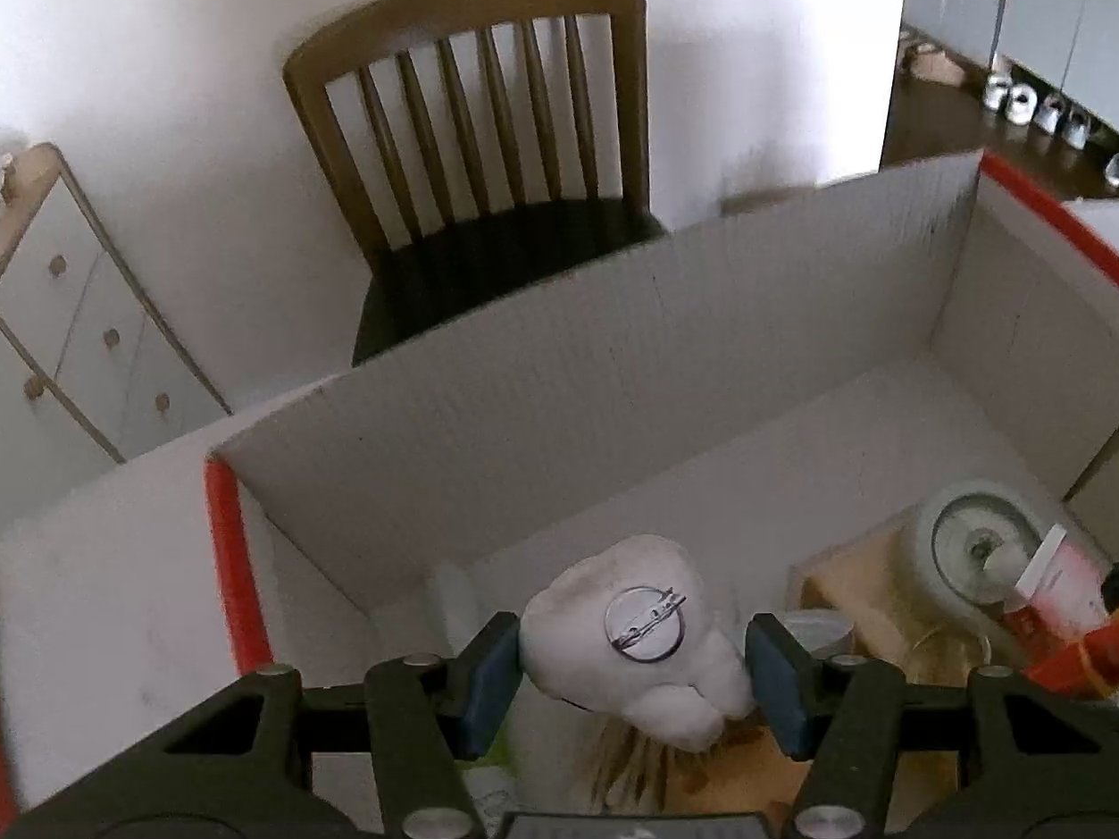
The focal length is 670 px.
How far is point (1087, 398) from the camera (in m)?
0.210
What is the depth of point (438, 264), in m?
0.868
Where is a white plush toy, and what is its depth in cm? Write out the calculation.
Location: (642, 641)
Opposite edges: (558, 698), (715, 617)
Span in pixels = sqrt((715 - 558)^2 + (698 - 617)^2) = 177 px
Physical span ≈ 4.0 cm
Distance from the camera = focal length * physical span / span in pixels = 670 * 4.0 / 177 = 15.1 cm
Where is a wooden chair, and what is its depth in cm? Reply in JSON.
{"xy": [499, 141], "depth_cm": 84.2}
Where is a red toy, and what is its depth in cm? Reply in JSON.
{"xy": [1098, 655], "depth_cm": 11.5}
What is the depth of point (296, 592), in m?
0.168
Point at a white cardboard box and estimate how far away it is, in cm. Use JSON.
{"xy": [642, 338], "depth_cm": 20.1}
